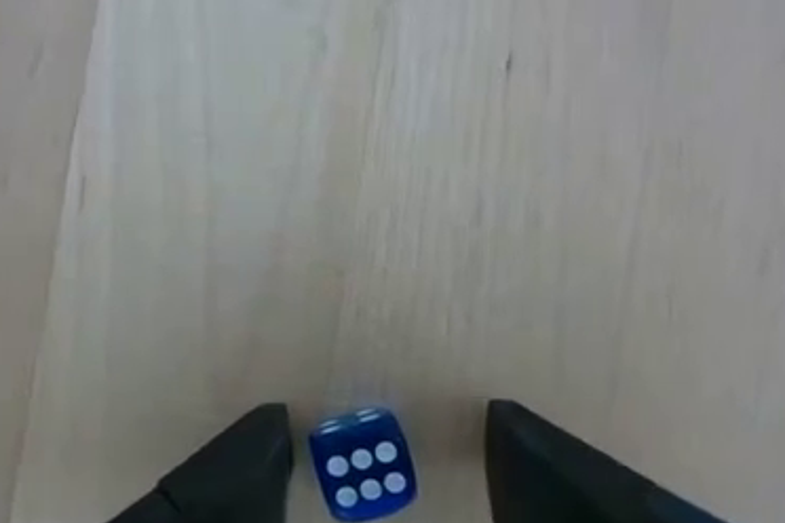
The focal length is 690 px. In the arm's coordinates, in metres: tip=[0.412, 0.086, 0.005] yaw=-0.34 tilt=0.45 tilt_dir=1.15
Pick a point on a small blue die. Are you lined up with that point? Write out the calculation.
Small blue die: pixel (359, 450)
Spot straight below the gripper: (375, 433)
Gap right in the image ≈ -0.004 m
Gap up in the image ≈ -0.001 m
Image right, in the arm's axes = (cos(yaw), sin(yaw)) = (cos(-0.34), sin(-0.34)) = (0.943, -0.333)
Image up, in the arm's axes = (-sin(yaw), cos(yaw)) = (0.333, 0.943)
Move = gap right * image right + gap up * image up = -0.004 * (0.943, -0.333) + (-0.001) * (0.333, 0.943) = (-0.004, 0.000) m
New position = tip + move = (0.412, 0.086) + (-0.004, 0.000) = (0.408, 0.086) m
Length of the move = sqrt((-0.004)^2 + 0.000^2) = 0.004 m
Lined up (within 0.02 m)? 0.004 < 0.02, so yes
